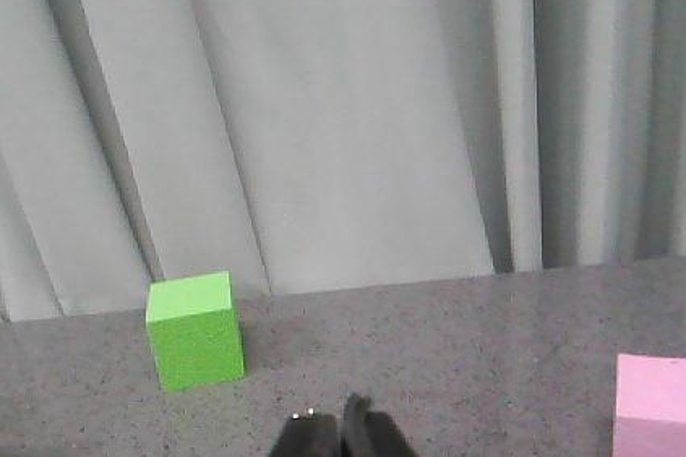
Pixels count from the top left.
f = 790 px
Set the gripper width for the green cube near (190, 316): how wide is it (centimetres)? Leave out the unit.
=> 6.1
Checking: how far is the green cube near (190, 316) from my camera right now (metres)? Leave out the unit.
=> 0.553
